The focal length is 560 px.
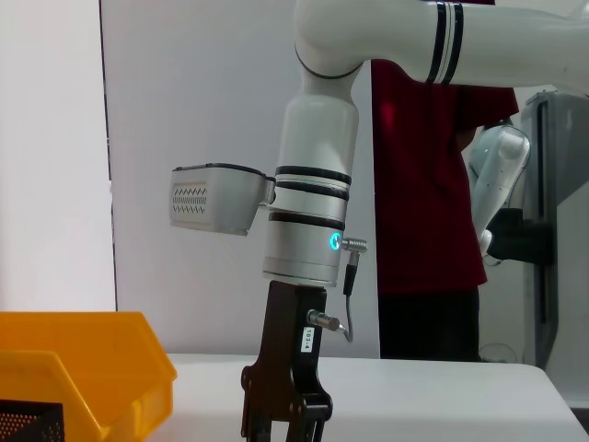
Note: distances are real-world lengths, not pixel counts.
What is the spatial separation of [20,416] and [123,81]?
60.7 centimetres

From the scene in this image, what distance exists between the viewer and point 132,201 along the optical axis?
0.854m

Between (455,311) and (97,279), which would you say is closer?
(97,279)

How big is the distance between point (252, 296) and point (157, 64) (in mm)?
373

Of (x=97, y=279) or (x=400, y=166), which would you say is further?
(x=400, y=166)

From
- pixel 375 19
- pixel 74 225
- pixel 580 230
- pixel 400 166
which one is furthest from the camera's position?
pixel 580 230

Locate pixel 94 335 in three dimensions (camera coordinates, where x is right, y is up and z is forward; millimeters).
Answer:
(-187, -108, 543)

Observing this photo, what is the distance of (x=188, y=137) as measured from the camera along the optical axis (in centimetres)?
83.9

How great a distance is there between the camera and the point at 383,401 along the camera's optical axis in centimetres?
61.8

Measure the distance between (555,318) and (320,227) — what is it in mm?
1643

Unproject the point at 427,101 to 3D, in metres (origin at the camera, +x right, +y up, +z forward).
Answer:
(0.240, 0.210, 0.973)

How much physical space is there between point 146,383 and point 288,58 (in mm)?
500

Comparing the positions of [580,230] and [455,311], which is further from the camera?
[580,230]

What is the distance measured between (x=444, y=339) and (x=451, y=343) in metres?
0.016

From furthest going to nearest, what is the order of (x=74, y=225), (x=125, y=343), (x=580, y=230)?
(x=580, y=230) > (x=74, y=225) > (x=125, y=343)

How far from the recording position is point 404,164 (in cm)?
97.9

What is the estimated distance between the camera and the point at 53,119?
0.721 m

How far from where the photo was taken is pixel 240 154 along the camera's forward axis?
83.0cm

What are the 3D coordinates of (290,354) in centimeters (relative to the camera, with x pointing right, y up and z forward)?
(0.1, -9.3, 39.6)

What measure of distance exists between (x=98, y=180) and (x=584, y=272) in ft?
5.053

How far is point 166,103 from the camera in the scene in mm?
840

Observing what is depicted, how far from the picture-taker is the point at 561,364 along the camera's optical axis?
5.914 ft

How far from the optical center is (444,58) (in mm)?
382
